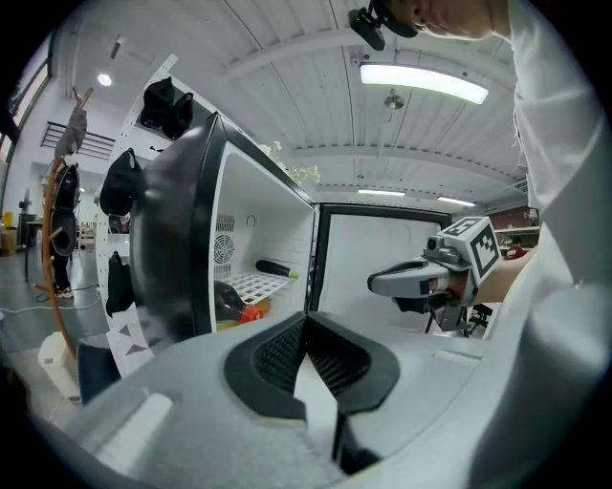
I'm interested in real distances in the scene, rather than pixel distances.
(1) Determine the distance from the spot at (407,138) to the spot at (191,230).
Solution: That's roughly 9.9 feet.
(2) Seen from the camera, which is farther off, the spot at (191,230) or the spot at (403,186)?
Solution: The spot at (403,186), I'd say.
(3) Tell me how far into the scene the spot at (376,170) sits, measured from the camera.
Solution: Maybe 10.1 feet.
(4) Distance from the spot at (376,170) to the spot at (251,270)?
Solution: 12.1 feet
